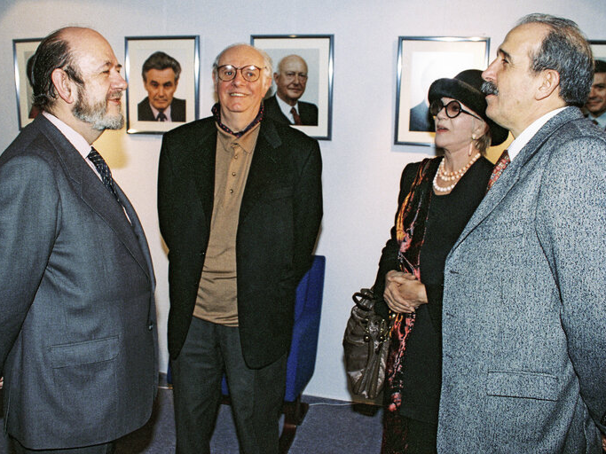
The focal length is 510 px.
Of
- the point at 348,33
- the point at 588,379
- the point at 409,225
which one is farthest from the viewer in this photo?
the point at 348,33

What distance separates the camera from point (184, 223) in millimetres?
2262

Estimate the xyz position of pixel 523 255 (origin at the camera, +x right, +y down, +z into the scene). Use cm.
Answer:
(60, 8, 141)

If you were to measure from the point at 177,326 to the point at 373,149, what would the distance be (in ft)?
6.06

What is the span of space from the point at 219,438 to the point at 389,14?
2.88m

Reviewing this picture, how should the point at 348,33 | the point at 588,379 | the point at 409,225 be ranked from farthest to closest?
the point at 348,33, the point at 409,225, the point at 588,379

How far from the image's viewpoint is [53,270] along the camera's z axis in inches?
62.9

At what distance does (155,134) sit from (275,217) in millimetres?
1907

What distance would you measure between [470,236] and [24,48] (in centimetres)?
386

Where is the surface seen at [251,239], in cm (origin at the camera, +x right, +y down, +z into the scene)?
(-22, 6, 219)

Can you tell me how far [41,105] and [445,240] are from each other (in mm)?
1589

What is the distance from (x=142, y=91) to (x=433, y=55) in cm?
207

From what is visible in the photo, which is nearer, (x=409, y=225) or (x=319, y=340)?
(x=409, y=225)

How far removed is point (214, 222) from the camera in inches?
89.4

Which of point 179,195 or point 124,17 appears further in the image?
point 124,17

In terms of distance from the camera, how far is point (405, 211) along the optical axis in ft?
7.24

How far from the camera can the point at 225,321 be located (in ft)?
7.39

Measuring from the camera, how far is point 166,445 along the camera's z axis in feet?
9.91

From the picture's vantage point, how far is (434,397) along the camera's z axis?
1958 millimetres

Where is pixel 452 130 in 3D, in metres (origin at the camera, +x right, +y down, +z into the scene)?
(0.62, -0.40, 2.15)

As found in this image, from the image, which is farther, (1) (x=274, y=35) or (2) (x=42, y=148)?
(1) (x=274, y=35)

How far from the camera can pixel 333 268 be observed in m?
3.58

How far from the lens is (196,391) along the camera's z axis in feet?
7.53
